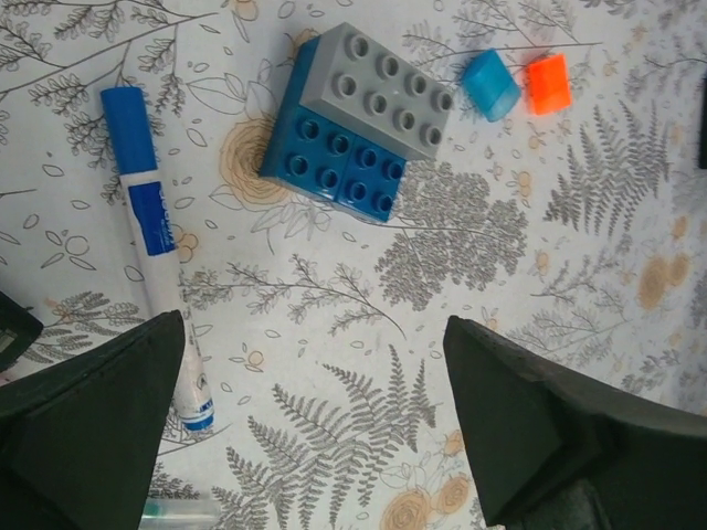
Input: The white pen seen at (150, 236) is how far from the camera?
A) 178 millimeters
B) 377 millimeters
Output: A
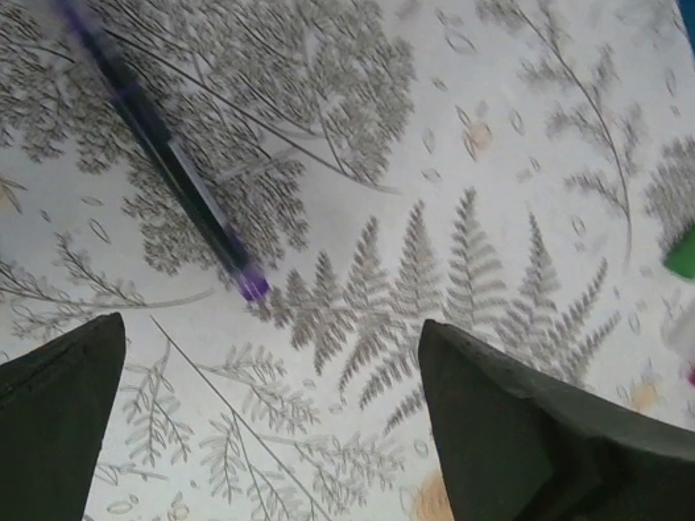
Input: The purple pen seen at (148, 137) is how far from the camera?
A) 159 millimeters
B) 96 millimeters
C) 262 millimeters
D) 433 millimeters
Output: A
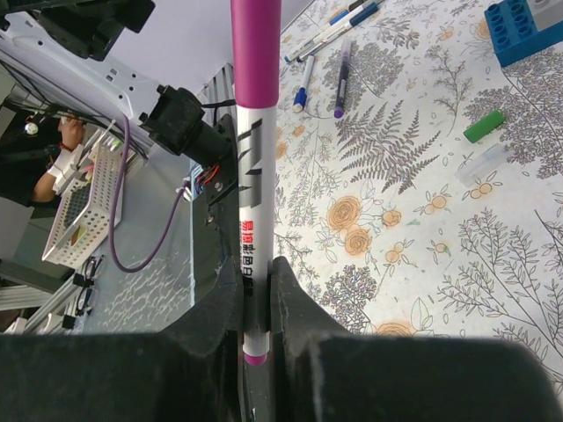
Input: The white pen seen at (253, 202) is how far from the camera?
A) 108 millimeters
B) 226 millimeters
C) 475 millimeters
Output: A
